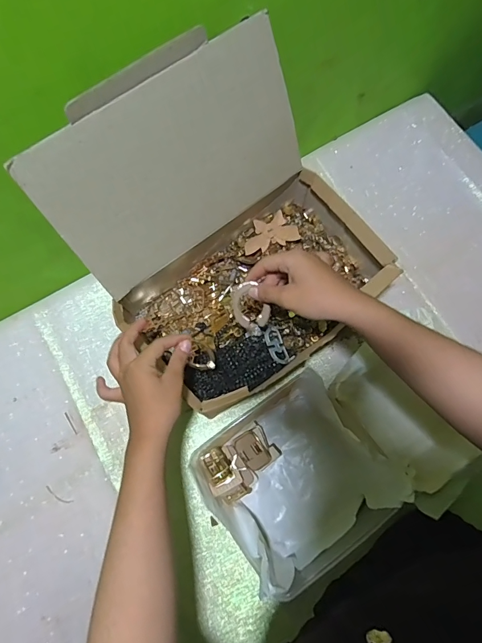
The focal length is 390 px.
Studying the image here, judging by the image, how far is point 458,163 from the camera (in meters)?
0.64

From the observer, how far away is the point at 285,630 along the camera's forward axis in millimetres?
466

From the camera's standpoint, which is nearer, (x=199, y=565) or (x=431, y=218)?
(x=199, y=565)

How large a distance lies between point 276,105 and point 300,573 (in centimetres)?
55.9

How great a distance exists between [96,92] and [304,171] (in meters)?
0.29

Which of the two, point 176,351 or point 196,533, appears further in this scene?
point 196,533

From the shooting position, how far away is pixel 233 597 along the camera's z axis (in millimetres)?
493

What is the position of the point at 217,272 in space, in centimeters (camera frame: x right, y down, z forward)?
(-3.6, -7.5, 60.3)

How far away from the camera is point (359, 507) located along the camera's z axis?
0.49m

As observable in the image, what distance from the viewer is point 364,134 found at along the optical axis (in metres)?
0.68

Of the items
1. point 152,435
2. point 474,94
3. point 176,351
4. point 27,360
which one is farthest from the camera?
point 474,94

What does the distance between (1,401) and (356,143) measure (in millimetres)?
705

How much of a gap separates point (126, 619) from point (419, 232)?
0.61 meters

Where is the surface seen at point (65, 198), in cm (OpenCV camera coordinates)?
(-18.0, -12.6, 40.2)

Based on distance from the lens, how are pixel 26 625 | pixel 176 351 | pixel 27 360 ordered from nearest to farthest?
pixel 176 351
pixel 26 625
pixel 27 360

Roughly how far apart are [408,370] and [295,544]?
0.935 feet

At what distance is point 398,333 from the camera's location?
362 mm

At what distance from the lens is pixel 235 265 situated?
599 millimetres

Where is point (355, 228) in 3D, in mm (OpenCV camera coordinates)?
(155, -125, 527)

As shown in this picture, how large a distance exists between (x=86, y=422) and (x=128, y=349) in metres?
0.20

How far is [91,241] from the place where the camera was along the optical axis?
1.443ft

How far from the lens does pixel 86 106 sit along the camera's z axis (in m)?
0.36

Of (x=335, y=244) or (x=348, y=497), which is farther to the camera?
(x=335, y=244)
